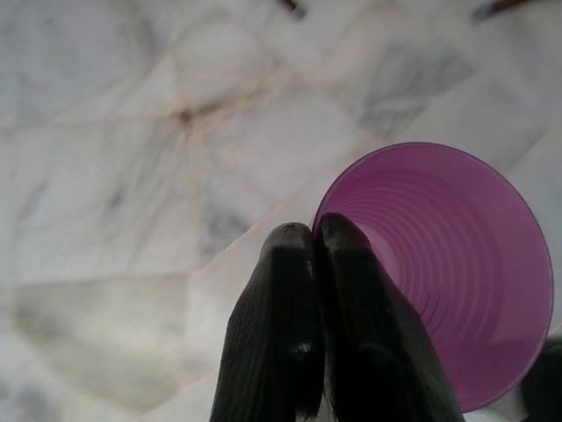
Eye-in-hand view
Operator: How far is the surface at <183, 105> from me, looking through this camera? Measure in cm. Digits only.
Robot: 78.8
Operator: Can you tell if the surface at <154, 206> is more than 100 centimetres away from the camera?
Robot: Nope
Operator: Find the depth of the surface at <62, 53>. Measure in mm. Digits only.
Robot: 822
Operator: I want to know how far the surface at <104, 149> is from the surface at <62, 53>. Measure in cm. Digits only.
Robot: 25.9
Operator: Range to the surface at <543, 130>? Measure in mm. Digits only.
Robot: 795
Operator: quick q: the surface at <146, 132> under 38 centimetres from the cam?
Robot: Nope
